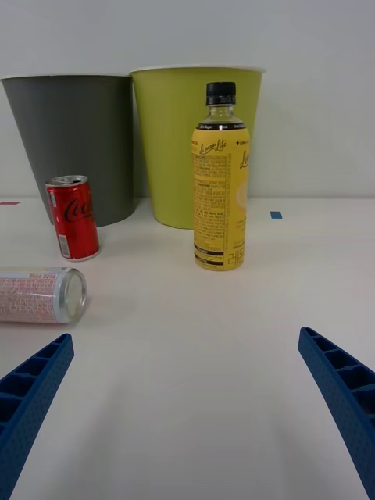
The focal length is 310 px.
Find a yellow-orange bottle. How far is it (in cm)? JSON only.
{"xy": [220, 181], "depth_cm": 32.5}
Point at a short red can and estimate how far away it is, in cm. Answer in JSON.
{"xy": [72, 217], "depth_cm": 38.2}
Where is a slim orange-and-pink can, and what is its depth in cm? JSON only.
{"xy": [41, 295], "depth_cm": 26.9}
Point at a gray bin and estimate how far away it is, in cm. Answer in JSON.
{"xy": [73, 145], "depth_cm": 44.8}
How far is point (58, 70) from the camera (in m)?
0.56
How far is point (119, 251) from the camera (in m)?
0.44
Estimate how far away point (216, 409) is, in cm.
21.0
